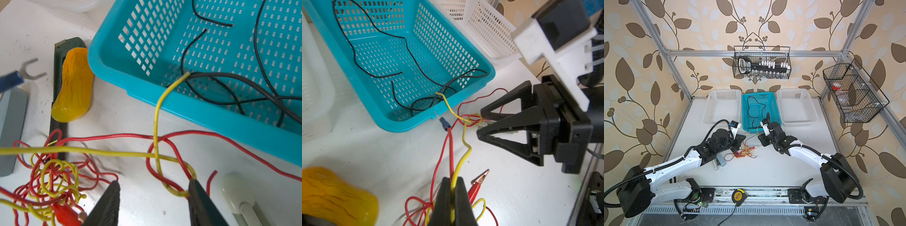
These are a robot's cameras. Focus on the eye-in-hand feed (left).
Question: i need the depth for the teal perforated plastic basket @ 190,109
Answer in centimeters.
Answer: 11.4 cm

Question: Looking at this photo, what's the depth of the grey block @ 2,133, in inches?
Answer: 9.9 in

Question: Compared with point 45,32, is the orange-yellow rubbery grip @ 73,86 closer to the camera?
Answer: Yes

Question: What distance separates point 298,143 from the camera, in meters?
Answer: 0.093 m

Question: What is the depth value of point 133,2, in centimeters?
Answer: 17.1 cm

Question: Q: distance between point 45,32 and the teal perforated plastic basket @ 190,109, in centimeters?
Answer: 39.7 cm

